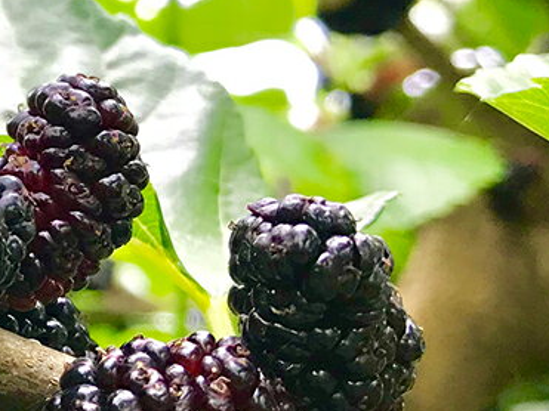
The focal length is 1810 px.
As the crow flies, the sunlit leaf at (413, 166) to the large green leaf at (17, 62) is 0.104 meters.
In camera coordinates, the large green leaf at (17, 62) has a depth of 0.197 meters.
